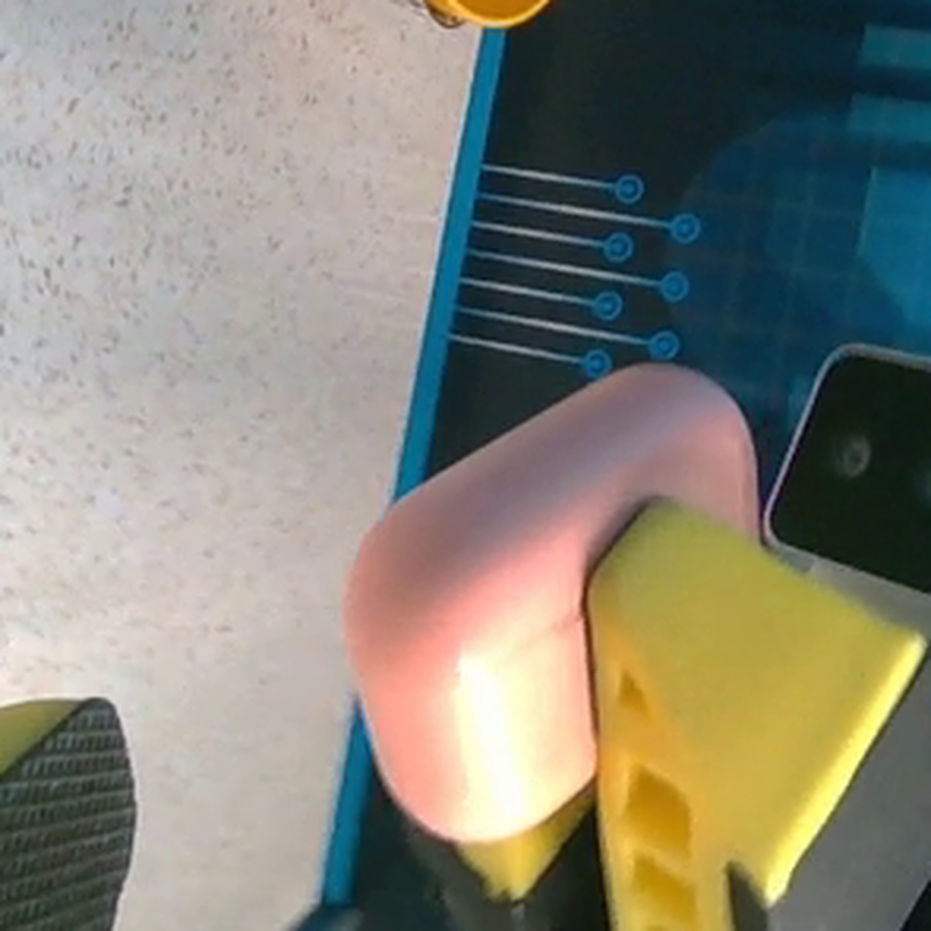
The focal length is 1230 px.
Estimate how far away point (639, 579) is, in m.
0.13
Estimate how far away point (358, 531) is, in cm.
66.8
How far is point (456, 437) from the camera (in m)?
0.78
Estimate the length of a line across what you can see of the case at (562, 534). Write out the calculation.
Actual size ~ 5.9 cm
Opposite edges: (389, 786), (677, 368)
Apparent size = sqrt((677 - 389)**2 + (786 - 368)**2) = 508 px
